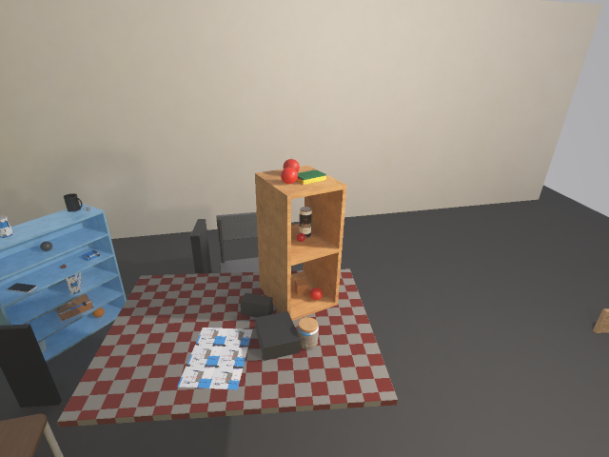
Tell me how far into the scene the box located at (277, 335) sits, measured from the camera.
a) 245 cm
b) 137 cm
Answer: b)
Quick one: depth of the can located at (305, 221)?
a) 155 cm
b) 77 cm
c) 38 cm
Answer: a)
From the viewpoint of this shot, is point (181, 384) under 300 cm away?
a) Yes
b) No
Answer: a)
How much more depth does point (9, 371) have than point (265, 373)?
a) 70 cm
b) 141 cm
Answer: a)
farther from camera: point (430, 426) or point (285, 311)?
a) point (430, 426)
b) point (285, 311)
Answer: a)
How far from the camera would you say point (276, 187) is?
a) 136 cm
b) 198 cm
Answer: a)
